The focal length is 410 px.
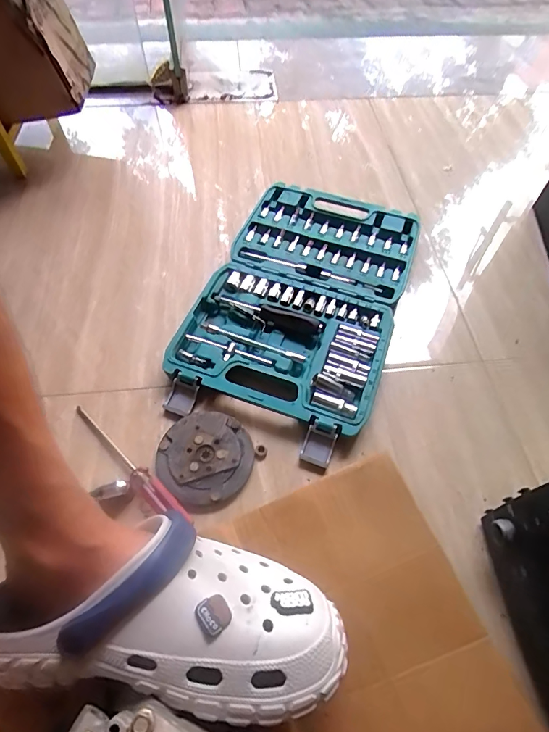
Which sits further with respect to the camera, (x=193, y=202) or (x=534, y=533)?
(x=193, y=202)

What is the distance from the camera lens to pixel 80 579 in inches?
10.66

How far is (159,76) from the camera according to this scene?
793mm

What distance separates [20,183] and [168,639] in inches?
28.50

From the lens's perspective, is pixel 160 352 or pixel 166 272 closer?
pixel 160 352

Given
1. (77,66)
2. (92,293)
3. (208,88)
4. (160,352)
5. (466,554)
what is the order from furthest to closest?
(208,88) > (77,66) > (92,293) > (160,352) > (466,554)

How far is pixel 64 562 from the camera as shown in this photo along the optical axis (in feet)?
0.873

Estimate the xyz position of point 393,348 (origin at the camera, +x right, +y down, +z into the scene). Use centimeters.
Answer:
(15.7, -2.3, 54.3)

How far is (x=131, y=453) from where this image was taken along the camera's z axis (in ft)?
1.486

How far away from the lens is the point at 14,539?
257 millimetres

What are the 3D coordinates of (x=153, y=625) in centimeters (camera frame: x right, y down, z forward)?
(-7.9, 17.0, 27.1)

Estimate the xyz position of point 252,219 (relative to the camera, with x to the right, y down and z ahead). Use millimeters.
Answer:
(-33, -218, 618)

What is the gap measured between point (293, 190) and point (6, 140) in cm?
45.3

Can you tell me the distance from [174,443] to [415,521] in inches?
9.92

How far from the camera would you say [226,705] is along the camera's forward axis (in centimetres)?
26.3

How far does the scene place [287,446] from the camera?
0.454 metres

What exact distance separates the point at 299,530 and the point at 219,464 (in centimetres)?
10.7

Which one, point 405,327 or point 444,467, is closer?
point 444,467

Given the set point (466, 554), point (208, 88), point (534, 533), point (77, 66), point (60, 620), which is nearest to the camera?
point (60, 620)

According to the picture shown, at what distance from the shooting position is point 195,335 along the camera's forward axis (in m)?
0.512

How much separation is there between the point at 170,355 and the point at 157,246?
8.56 inches

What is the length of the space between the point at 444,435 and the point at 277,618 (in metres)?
0.290

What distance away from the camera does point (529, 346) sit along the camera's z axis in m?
0.542
